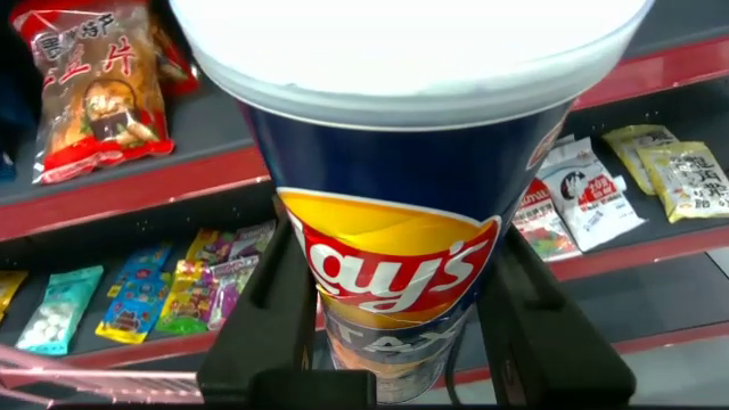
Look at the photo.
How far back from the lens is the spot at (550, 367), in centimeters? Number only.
6.5
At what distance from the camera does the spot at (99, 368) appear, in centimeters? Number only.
74.9
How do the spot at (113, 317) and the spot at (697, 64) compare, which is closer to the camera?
spot at (697, 64)
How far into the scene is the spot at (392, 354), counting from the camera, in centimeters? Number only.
9.9
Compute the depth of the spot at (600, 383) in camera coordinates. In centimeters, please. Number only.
6.3
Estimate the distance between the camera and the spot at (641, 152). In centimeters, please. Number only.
77.6
